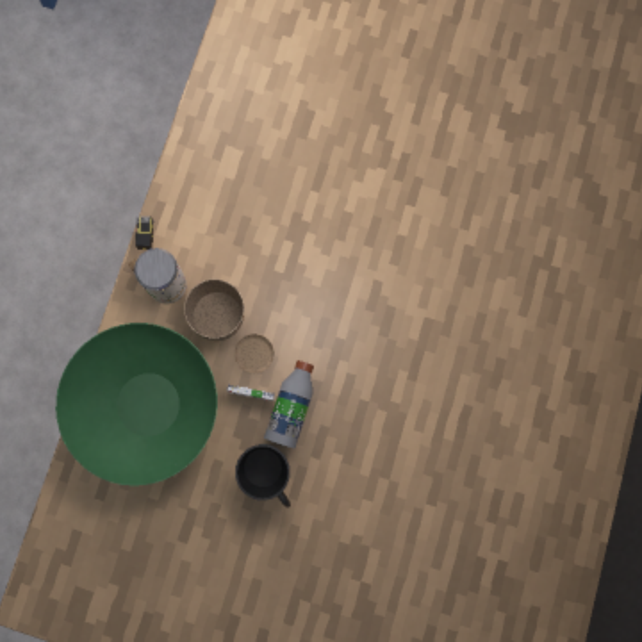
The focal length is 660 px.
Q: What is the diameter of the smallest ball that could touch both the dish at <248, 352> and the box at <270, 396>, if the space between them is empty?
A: About 3 cm.
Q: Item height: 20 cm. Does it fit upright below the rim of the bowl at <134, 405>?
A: No.
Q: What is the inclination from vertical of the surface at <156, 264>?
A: About 90 degrees.
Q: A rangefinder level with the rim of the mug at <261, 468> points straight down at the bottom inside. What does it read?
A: About 9 cm.
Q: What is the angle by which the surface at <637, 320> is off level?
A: About 0 degrees.
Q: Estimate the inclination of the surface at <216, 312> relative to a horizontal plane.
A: About 0 degrees.
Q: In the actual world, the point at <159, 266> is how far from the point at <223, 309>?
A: About 15 cm.
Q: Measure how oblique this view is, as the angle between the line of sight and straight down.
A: About 10 degrees.
